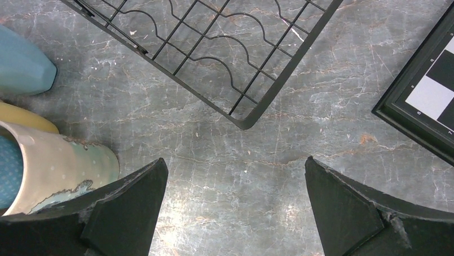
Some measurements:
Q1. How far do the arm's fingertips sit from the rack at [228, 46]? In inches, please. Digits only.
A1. 9.0

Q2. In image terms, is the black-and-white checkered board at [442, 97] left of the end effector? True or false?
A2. False.

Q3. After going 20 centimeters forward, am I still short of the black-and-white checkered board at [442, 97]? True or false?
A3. False.

